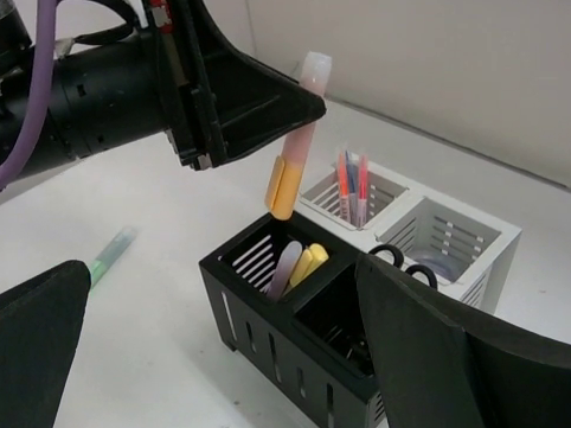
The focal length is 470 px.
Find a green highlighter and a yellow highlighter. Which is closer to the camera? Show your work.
Green highlighter: at (121, 242), depth ≈ 64.0 cm
Yellow highlighter: at (313, 257), depth ≈ 40.8 cm
Compare the depths: 40.8 < 64.0
Answer: yellow highlighter
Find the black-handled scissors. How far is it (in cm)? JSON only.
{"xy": [384, 246], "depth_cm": 36.7}
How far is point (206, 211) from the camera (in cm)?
67.2
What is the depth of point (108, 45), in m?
0.26
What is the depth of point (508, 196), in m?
0.61
